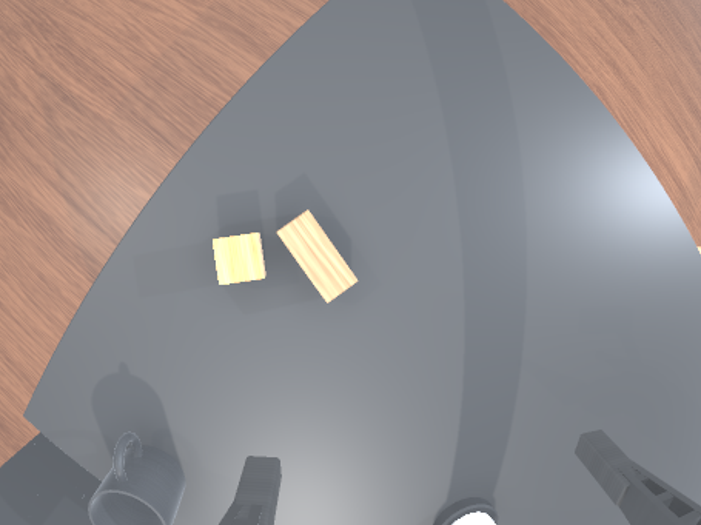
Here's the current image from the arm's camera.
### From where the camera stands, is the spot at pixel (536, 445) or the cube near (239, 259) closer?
the cube near (239, 259)

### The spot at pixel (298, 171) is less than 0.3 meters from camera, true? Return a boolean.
false

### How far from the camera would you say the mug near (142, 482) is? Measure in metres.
0.296 meters

